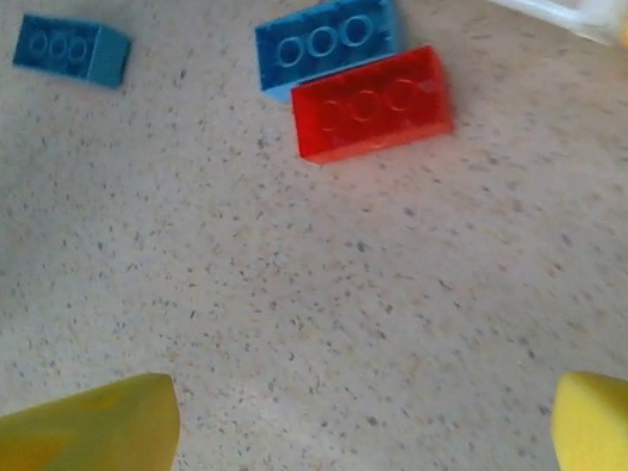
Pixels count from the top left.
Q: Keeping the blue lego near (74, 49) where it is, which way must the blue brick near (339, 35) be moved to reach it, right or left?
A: left
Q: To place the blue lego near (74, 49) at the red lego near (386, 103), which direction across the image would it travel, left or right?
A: right
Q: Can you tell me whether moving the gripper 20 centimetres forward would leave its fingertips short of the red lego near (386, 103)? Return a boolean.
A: false
